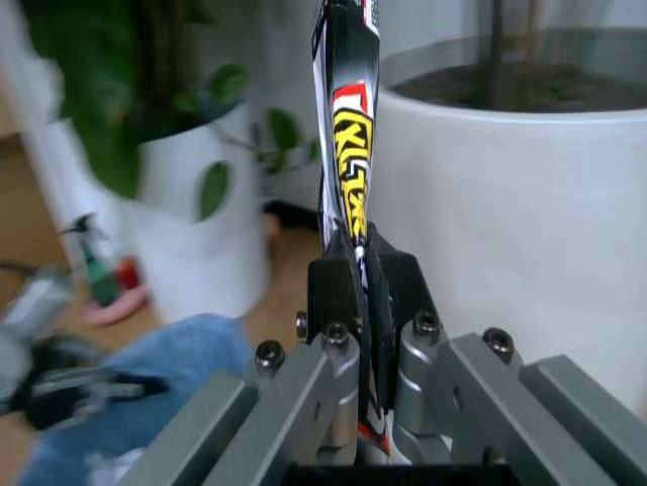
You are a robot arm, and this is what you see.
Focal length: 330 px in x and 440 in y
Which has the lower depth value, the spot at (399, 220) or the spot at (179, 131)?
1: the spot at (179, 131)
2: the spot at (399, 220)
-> 2: the spot at (399, 220)
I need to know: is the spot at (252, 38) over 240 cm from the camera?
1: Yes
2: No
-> 2: No
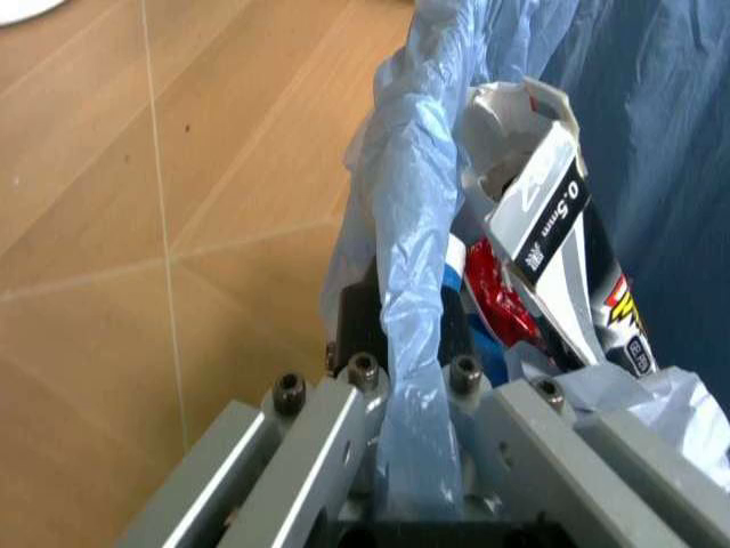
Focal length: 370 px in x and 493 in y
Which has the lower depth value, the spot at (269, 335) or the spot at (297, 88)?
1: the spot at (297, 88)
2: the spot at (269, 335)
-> 2: the spot at (269, 335)
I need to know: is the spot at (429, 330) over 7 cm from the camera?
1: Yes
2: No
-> 1: Yes
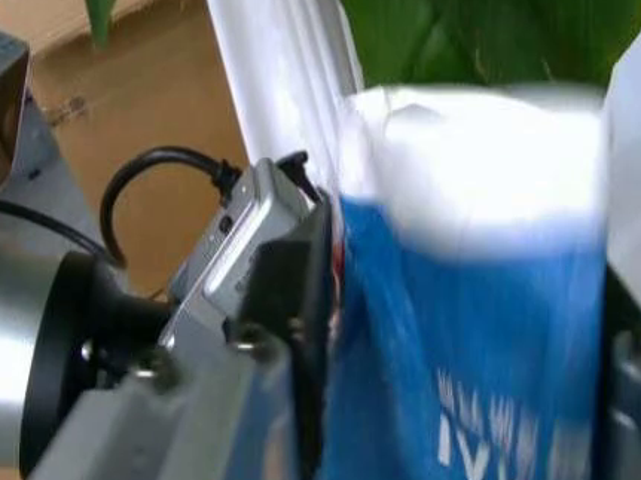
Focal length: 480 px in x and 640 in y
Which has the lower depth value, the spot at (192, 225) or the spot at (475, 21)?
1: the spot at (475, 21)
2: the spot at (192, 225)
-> 1: the spot at (475, 21)
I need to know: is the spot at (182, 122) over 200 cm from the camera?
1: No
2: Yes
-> 1: No
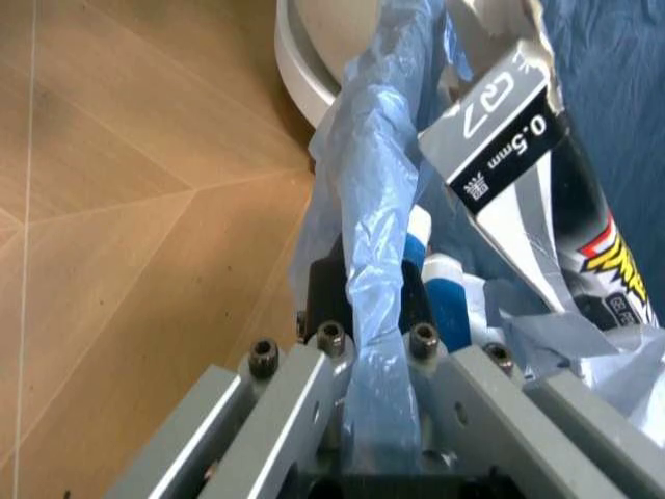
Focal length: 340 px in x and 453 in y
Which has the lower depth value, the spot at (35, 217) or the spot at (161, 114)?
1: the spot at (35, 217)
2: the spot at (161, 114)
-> 1: the spot at (35, 217)
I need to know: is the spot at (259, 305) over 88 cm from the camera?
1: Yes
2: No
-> 2: No
